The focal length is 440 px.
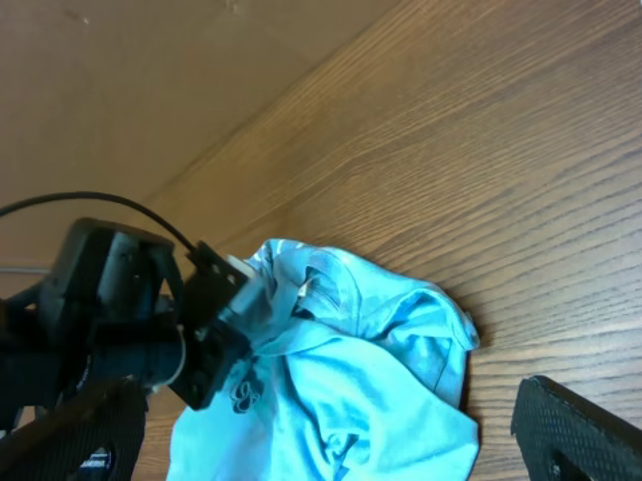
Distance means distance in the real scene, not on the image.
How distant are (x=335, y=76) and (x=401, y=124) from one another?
13.1 centimetres

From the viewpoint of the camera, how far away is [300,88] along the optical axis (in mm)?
555

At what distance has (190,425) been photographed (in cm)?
55.2

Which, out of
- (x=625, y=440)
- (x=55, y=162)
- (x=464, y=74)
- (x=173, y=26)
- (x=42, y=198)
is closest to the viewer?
(x=625, y=440)

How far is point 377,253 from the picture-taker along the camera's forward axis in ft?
1.382

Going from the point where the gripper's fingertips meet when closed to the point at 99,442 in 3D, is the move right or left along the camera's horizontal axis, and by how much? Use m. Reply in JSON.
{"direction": "left", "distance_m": 0.041}

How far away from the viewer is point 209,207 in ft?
2.116

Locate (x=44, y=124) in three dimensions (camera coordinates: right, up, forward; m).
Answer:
(-0.351, 0.147, 0.553)

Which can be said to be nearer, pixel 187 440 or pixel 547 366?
pixel 547 366

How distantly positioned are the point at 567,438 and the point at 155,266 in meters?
0.287

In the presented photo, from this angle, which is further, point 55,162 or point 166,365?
point 55,162

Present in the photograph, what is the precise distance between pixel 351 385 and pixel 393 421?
51mm

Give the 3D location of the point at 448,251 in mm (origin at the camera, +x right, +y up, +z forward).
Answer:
(110, -10, 372)

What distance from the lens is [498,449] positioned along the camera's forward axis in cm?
31.2

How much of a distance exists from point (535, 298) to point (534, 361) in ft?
0.148

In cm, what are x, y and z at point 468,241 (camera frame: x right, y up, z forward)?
(12.4, 0.0, 36.1)

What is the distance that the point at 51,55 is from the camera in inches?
18.02

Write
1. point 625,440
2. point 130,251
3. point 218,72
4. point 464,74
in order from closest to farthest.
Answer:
point 625,440
point 130,251
point 464,74
point 218,72

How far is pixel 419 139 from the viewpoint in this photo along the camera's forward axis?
41.6cm

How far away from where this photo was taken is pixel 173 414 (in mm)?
597

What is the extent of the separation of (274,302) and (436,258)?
170 millimetres

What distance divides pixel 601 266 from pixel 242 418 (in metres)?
0.381

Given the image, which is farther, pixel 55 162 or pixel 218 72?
pixel 55 162

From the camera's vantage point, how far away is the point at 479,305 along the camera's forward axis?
34.5 cm

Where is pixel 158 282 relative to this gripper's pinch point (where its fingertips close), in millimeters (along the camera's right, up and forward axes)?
(-119, 4, 221)

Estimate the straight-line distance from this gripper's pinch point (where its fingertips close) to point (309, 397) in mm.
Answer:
336

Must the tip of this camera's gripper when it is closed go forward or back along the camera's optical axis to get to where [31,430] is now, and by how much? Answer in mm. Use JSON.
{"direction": "back", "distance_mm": 28}
